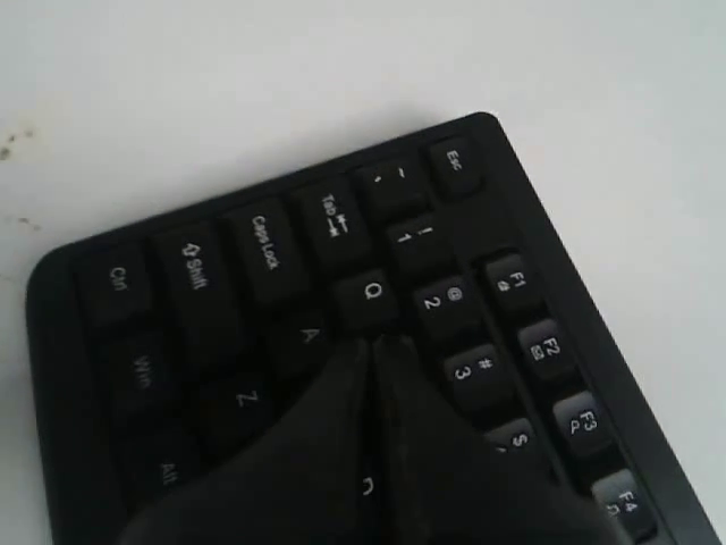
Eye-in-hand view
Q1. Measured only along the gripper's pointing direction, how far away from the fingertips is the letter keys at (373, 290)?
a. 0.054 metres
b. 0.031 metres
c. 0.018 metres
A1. b. 0.031 metres

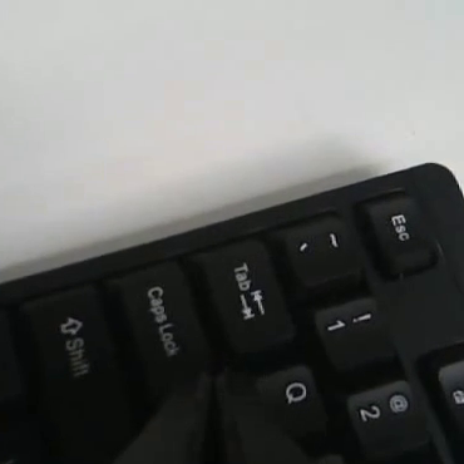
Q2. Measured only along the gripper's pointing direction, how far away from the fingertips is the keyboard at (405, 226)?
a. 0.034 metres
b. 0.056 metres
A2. a. 0.034 metres

